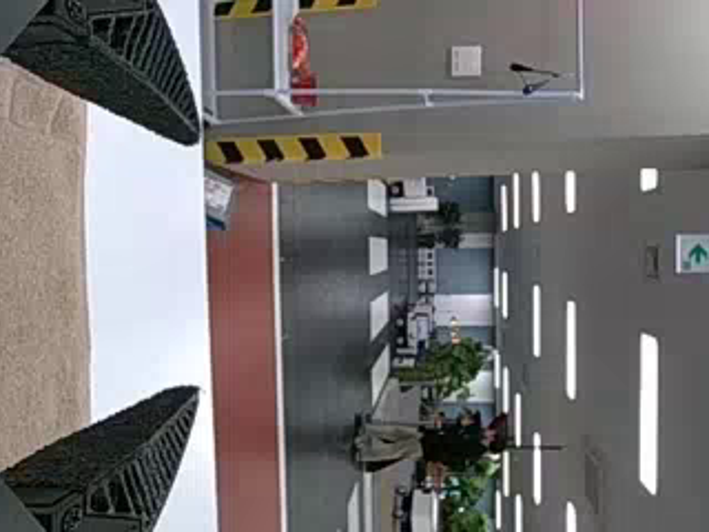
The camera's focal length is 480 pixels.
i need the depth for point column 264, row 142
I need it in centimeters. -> 213.8 centimeters
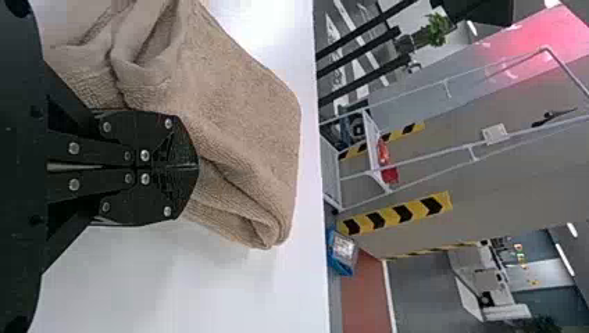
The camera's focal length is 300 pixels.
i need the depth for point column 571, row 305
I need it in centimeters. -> 948.2 centimeters
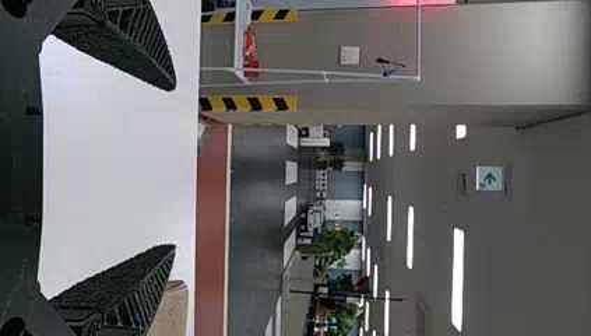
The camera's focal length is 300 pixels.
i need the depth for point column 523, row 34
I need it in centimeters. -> 192.2 centimeters
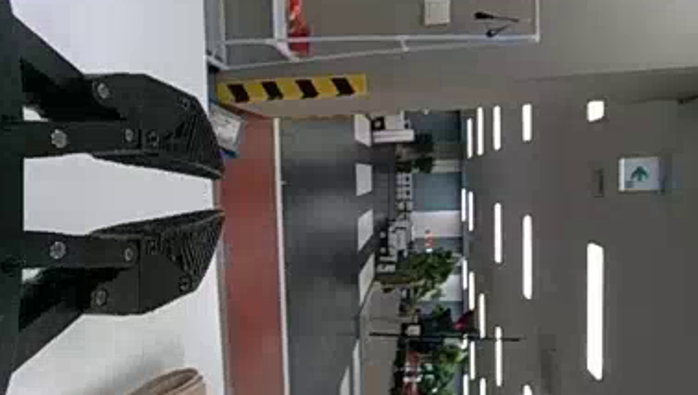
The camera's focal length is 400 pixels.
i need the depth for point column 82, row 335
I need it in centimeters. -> 32.2 centimeters
